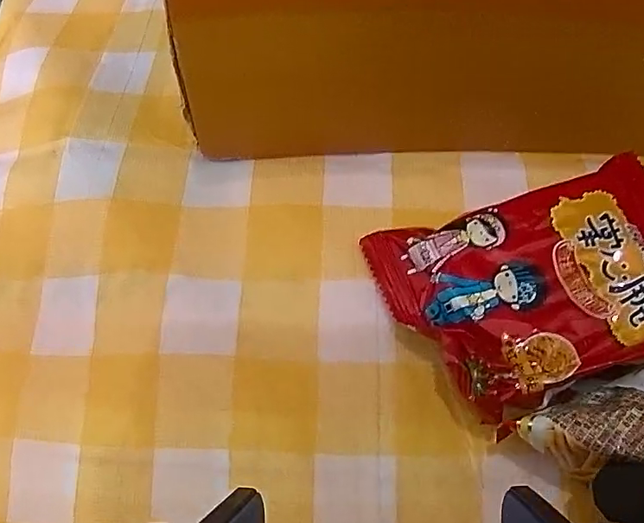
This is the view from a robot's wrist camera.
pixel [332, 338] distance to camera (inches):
8.8
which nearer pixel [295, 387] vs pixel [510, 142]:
pixel [295, 387]
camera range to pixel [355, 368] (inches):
8.6
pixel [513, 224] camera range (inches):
8.7
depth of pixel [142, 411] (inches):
8.4
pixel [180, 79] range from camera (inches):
8.5
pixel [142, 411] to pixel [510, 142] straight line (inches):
7.0
